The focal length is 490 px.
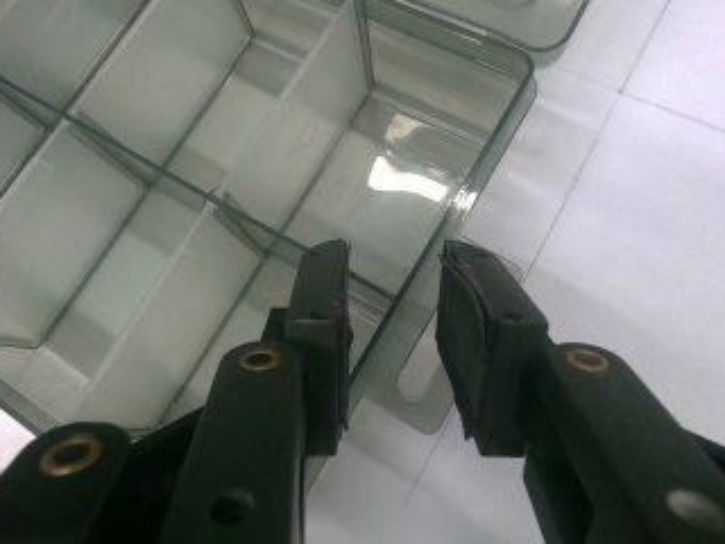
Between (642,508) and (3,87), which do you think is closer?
(642,508)

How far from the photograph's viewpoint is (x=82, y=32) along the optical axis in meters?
0.165

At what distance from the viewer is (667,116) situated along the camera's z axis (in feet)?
0.491

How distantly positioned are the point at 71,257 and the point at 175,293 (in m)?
0.053

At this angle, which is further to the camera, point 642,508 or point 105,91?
point 105,91

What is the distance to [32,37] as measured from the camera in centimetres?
15.1

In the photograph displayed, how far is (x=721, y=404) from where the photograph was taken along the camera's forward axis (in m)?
0.129

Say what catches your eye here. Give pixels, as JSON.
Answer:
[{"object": "box wall", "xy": [504, 107]}]

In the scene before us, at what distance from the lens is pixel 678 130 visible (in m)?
0.148

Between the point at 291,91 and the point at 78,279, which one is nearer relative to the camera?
the point at 291,91

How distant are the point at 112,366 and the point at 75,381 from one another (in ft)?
0.181

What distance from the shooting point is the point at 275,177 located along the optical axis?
13.3 cm

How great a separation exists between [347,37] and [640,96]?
0.303ft

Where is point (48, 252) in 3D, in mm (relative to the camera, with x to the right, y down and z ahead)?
(-90, -5, 138)

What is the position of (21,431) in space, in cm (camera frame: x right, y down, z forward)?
(-10.4, 4.9, 14.7)

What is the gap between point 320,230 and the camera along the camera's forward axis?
0.498 feet

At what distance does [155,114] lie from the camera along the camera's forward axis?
148 millimetres

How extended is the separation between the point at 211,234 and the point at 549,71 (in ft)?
0.385
